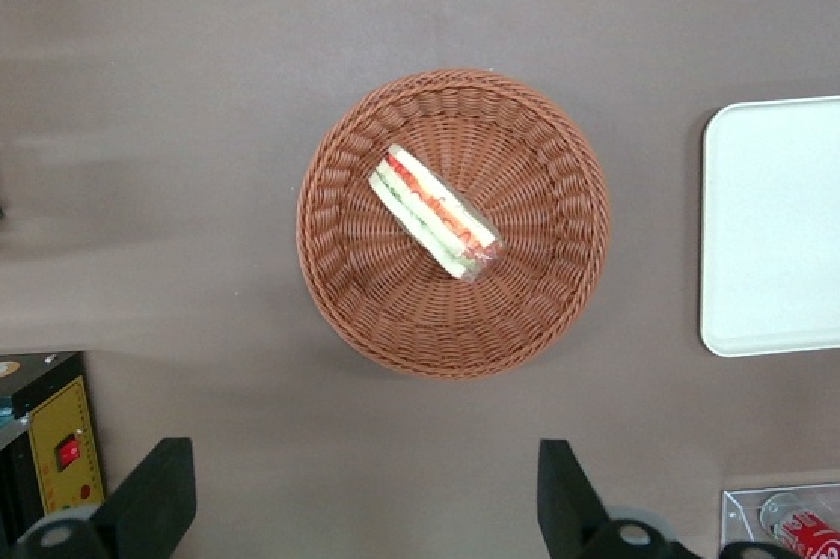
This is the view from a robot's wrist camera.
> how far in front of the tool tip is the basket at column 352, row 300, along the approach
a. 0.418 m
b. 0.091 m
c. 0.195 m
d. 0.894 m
a
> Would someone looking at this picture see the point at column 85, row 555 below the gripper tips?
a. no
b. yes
b
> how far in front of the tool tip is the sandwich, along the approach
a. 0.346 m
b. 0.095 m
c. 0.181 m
a
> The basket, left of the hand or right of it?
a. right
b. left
b
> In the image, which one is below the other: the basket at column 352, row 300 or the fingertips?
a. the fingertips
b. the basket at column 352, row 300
a
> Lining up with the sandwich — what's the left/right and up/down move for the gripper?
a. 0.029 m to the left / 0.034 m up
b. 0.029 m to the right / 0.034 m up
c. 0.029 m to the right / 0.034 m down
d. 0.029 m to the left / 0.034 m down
b
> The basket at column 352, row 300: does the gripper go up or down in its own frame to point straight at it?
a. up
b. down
b
